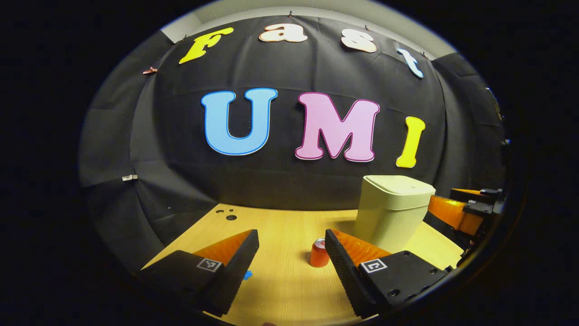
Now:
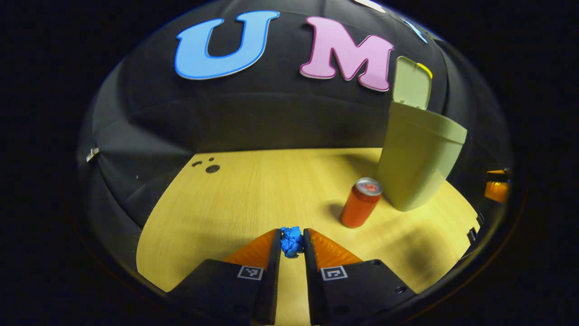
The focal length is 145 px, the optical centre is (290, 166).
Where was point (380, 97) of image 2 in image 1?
[366, 166]
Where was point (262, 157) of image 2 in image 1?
[268, 214]
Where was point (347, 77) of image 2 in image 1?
[333, 155]
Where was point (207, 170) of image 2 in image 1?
[227, 217]
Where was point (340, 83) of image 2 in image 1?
[328, 161]
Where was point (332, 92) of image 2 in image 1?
[322, 170]
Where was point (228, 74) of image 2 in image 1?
[244, 154]
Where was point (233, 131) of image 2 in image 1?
[249, 193]
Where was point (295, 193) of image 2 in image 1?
[284, 242]
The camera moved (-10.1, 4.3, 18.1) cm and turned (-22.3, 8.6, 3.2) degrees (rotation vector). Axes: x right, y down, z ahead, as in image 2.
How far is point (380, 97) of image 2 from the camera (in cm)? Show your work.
Match in image 1: (366, 166)
Lens distortion: too large to triangulate
Depth ≈ 40.9 cm
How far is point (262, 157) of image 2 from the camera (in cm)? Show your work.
Match in image 1: (268, 214)
Lens distortion: too large to triangulate
Depth ≈ 53.2 cm
